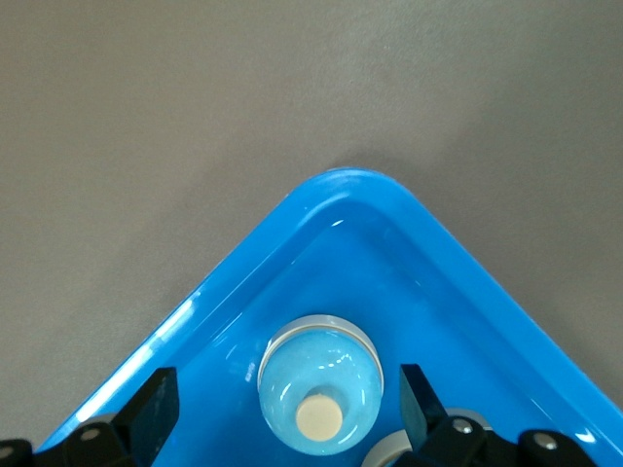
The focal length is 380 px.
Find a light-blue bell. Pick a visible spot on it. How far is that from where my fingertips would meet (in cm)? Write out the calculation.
Where the fingertips would meet: pixel (288, 372), depth ≈ 16.4 cm
Light-blue bell: pixel (321, 372), depth ≈ 16.5 cm
Forward = object depth − fingertip depth = 16.5 − 16.4 = 0.1 cm
Right of the fingertips ≈ 1.4 cm
Down from the fingertips ≈ 0.1 cm
Distance = √(forward² + right² + down²) = √(0.1² + 1.4² + 0.1²) = 1.4 cm
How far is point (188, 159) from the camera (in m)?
0.194
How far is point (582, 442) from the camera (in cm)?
19.0
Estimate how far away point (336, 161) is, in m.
0.192
